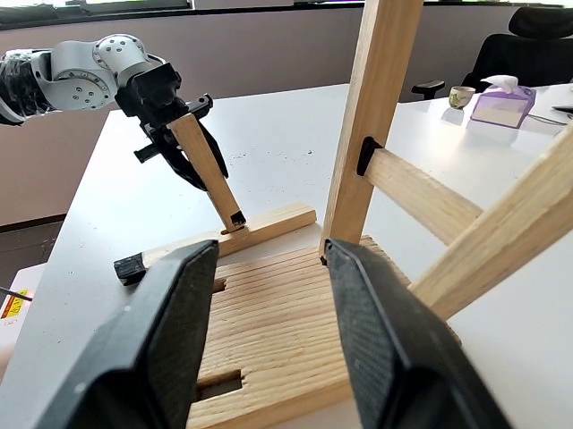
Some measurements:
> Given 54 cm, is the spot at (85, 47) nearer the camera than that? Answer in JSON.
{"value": true}
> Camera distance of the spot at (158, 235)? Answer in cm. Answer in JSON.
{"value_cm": 35.6}
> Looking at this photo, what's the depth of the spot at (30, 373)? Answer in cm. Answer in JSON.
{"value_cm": 22.5}
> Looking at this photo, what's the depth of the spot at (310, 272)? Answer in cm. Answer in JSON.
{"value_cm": 25.4}
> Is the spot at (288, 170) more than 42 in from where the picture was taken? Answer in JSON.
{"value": false}
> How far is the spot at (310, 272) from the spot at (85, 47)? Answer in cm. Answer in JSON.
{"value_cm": 33.7}
